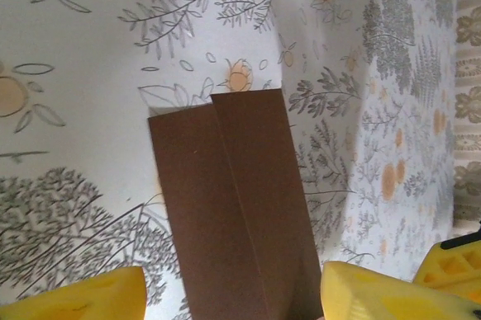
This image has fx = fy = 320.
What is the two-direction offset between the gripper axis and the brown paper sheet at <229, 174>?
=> Left by 1 mm, up by 19 mm
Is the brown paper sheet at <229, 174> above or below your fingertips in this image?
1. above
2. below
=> 1.
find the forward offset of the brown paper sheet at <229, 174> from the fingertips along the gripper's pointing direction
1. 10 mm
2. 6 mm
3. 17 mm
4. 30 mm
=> 4.
